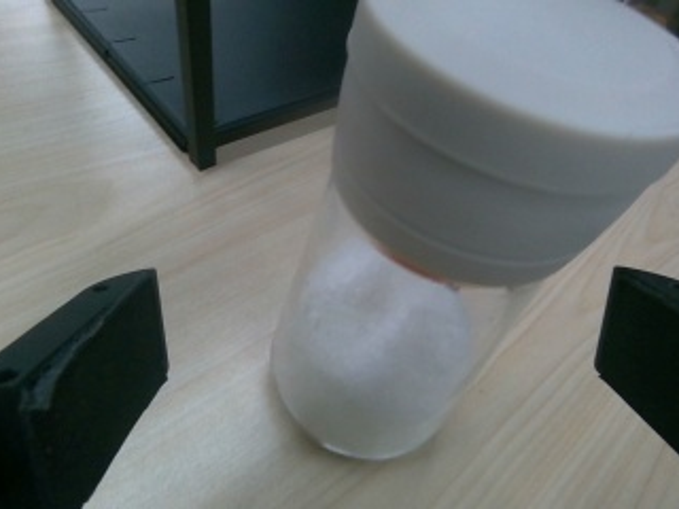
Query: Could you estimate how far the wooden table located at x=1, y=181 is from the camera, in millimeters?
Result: 211mm
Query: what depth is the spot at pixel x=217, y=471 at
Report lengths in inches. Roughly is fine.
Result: 6in
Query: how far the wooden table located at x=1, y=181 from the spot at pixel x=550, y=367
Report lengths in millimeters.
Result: 268mm
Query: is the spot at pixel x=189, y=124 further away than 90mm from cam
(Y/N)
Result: Y
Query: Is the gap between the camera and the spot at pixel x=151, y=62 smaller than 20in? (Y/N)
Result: Y
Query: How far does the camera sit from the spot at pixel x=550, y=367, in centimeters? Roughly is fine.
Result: 21cm
